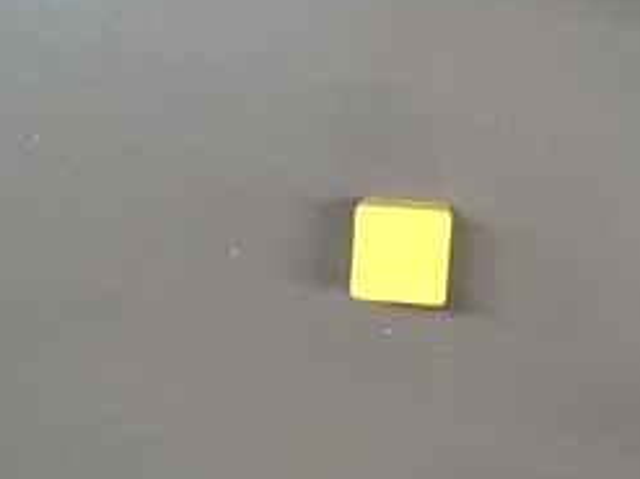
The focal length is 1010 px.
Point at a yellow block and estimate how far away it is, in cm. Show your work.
Position in the image: (402, 236)
Edges: (397, 300), (406, 200)
Apparent size = √((406 − 397)² + (300 − 200)²) = 100 px
Real size ≈ 5.3 cm
Distance = focal length × real size / apparent size = 1010 × 5.3 / 100 = 53.5 cm
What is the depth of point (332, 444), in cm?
58.4
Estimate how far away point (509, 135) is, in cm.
55.8
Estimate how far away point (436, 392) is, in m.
0.577
